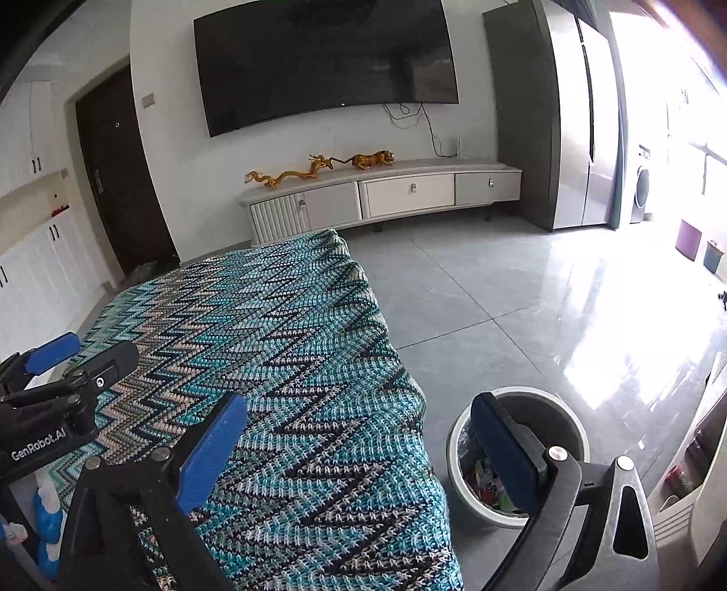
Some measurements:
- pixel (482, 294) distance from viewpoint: 1.088 m.
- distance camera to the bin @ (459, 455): 0.380 m.
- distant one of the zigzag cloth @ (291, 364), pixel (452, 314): Pixel (452, 314).
